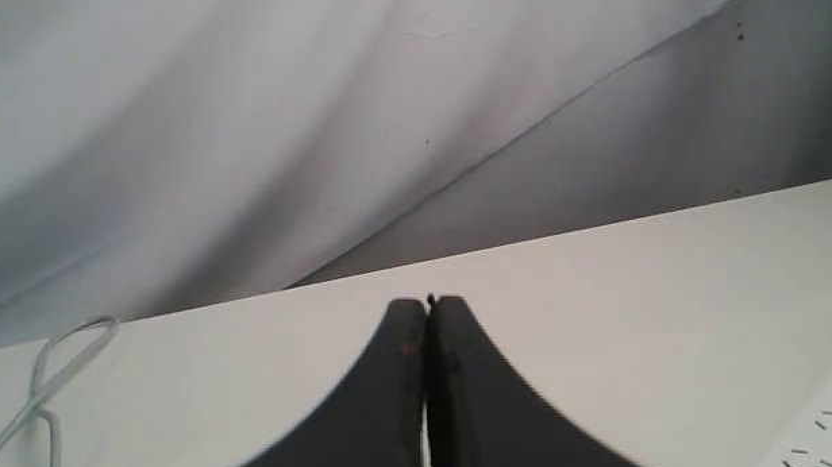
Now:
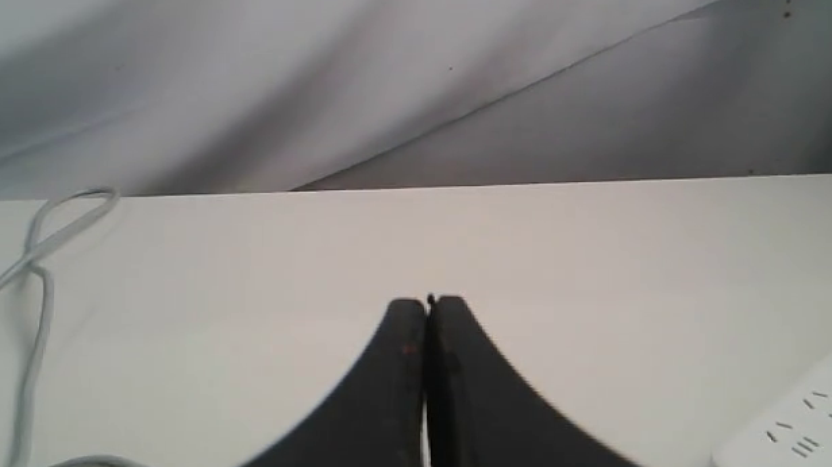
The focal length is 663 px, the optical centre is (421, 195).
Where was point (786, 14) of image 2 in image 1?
[740, 36]
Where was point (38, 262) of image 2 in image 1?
[44, 405]
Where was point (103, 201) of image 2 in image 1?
[104, 330]
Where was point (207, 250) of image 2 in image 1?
[209, 364]
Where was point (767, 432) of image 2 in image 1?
[783, 461]
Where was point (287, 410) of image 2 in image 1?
out of view
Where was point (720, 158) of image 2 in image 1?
[707, 183]
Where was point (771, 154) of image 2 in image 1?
[756, 171]
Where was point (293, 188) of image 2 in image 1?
[290, 285]
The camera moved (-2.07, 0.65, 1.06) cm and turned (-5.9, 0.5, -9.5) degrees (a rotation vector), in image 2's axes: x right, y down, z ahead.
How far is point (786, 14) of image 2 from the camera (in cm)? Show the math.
Same point in image 1: (740, 36)
Lens distortion: small
With the camera's turn undone = (740, 36) rotated by (5.9, -0.5, 9.5) degrees = (769, 19)
Disparity in x = 769 - 786 = -17 px
Pixels from centre = 769 - 421 = 348 px
Depth = (focal length × move right - pixels from centre × move ahead) / disparity = (663 × (-2.07) - 348 × 1.06) / (-17) = (-1372.41 - 368.88) / (-17) = -1741.29 / (-17) = 102.4 cm
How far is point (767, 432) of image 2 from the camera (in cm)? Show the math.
Same point in image 1: (783, 461)
Lens distortion: small
With the camera's turn undone = (783, 461) rotated by (5.9, -0.5, 9.5) degrees = (721, 436)
Disparity in x = 721 - 767 = -46 px
Pixels from centre = 721 - 421 = 300 px
Depth = (focal length × move right - pixels from centre × move ahead) / disparity = (663 × (-2.07) - 300 × 1.06) / (-46) = (-1372.41 - 318) / (-46) = -1690.41 / (-46) = 36.7 cm
